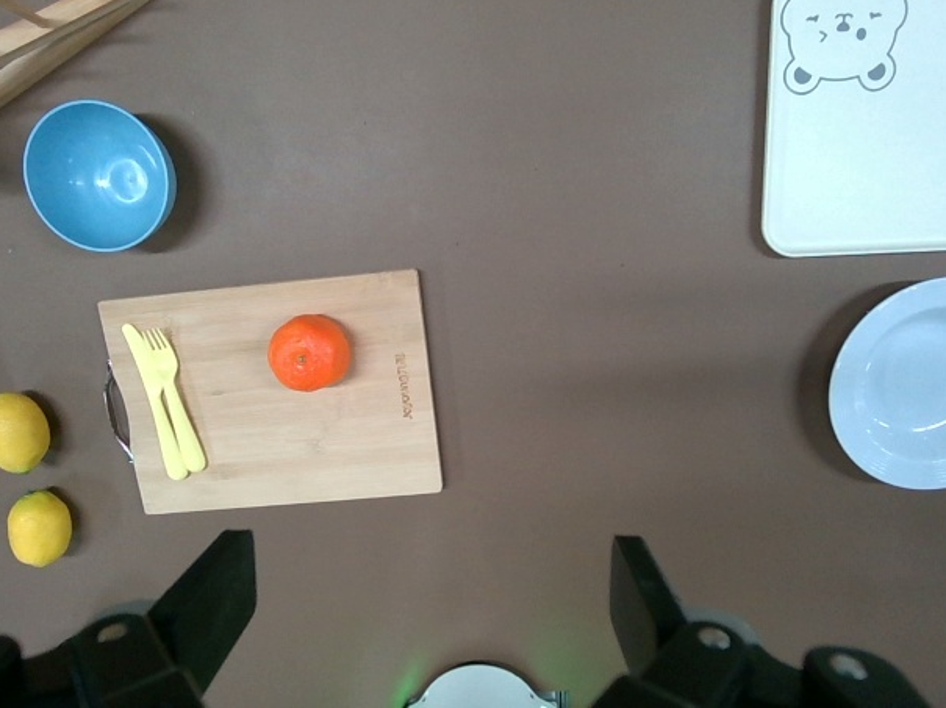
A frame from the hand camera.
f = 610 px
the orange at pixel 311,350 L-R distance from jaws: 5.5 inches left
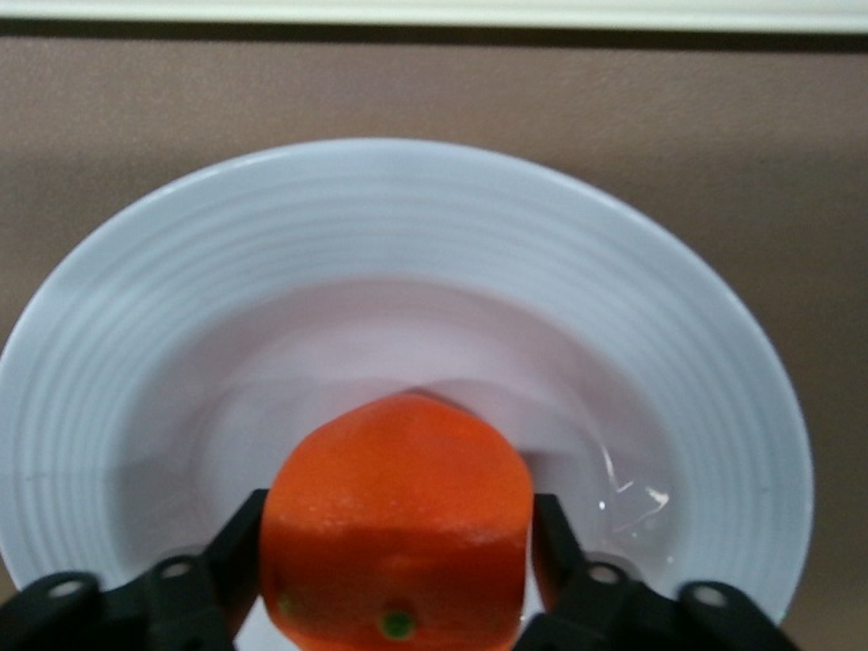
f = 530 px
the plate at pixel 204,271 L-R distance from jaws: 1.7 inches left
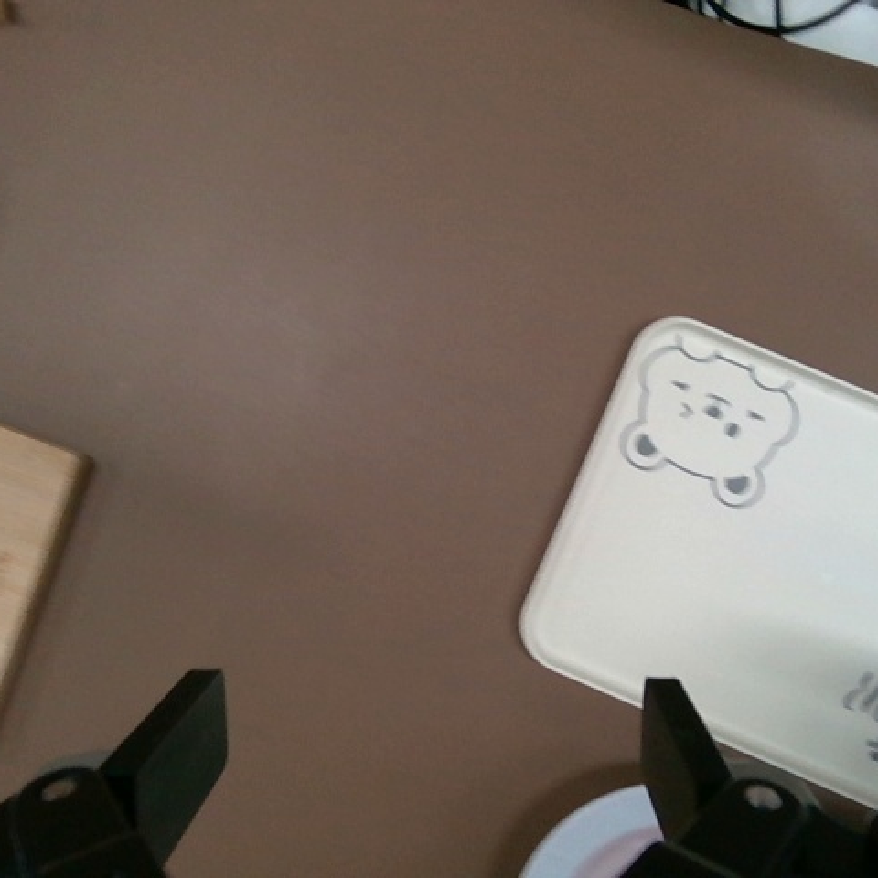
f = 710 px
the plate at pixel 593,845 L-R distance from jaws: 3.4 inches right
